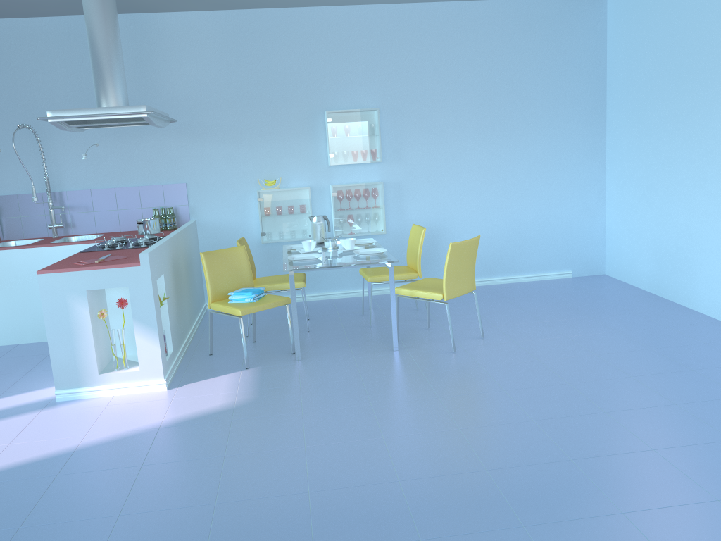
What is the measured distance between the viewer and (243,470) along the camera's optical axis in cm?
261

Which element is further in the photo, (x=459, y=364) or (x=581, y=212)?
(x=581, y=212)

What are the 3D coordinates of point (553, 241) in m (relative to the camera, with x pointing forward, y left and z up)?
(5.82, -1.80, 0.27)

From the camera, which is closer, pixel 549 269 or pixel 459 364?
pixel 459 364

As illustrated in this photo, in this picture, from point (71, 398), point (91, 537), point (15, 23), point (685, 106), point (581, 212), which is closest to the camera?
point (91, 537)

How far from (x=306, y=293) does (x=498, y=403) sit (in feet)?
9.21

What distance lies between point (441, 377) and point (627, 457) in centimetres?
119

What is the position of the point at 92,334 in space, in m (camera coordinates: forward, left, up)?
(3.50, 1.50, -0.36)

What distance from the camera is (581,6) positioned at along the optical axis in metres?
5.48

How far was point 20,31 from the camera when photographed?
4973 mm

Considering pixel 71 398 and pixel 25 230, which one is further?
pixel 25 230

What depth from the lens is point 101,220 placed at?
528cm

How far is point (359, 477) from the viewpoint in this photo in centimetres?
248

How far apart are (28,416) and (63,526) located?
128cm

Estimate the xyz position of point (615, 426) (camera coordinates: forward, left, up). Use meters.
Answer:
(2.78, -1.13, -0.70)

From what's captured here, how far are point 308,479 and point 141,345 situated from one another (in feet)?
5.02

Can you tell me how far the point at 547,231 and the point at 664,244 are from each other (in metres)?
1.13

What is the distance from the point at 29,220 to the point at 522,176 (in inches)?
169

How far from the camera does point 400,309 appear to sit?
5.11 metres

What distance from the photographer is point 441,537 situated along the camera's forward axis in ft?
6.79

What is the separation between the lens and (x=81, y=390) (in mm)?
3537

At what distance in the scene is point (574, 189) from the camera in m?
5.76

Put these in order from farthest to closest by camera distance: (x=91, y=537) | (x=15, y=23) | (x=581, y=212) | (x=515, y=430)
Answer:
1. (x=581, y=212)
2. (x=15, y=23)
3. (x=515, y=430)
4. (x=91, y=537)
